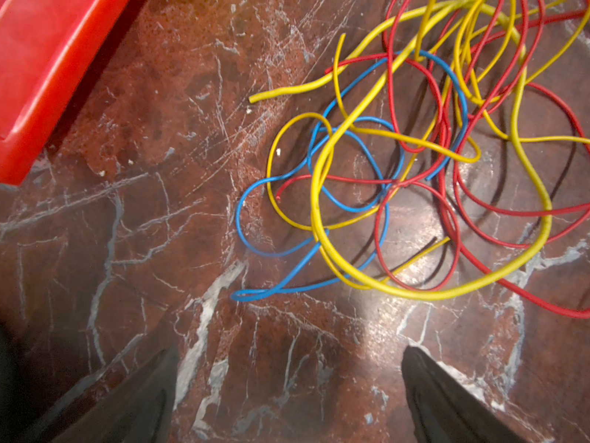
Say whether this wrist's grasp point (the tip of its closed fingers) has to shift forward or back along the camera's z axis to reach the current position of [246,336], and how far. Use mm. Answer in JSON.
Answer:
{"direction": "forward", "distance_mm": 28}

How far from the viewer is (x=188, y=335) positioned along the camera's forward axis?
0.403ft

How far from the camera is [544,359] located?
127 mm

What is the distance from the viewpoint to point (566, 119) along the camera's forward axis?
0.440 ft

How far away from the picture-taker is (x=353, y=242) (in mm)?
128

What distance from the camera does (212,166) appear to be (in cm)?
12.7

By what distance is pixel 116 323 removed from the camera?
0.400 feet

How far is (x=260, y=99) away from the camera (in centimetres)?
12.9

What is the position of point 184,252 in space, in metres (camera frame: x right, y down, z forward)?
(-0.056, 0.015, 0.125)

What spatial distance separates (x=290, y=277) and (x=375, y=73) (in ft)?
0.361

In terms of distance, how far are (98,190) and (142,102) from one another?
1.91 inches

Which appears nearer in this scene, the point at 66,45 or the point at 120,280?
the point at 66,45

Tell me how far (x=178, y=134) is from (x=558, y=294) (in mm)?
209

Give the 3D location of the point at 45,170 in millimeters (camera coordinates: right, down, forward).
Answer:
(-130, -25, 124)

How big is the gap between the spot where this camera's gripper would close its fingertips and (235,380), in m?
0.045

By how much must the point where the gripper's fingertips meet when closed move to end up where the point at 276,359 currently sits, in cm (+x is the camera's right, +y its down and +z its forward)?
(-0.7, 1.4, 2.8)

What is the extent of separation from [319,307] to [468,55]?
0.140 m

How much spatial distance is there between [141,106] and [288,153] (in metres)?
0.081

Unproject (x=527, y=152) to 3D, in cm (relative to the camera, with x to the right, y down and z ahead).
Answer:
(12.1, -3.4, 13.3)

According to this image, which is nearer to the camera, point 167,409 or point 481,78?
point 167,409

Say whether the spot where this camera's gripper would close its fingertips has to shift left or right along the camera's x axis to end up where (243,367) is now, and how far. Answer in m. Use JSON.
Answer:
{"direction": "left", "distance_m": 0.023}

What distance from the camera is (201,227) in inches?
4.94

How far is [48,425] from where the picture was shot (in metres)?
0.118

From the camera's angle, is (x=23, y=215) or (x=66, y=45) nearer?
(x=66, y=45)
